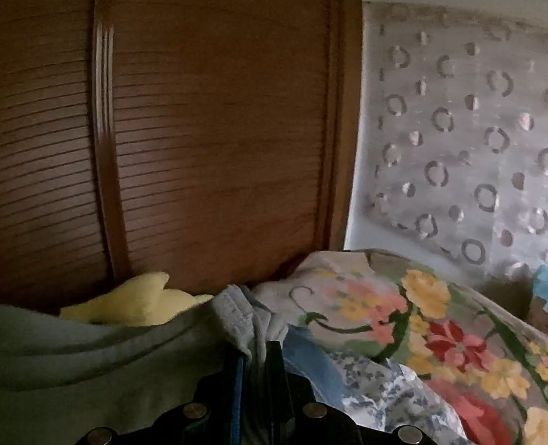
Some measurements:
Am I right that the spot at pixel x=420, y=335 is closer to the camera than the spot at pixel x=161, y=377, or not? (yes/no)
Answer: no
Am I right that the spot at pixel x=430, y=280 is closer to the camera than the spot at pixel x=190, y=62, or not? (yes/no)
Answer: no
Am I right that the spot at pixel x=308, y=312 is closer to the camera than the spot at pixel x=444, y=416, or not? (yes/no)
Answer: no
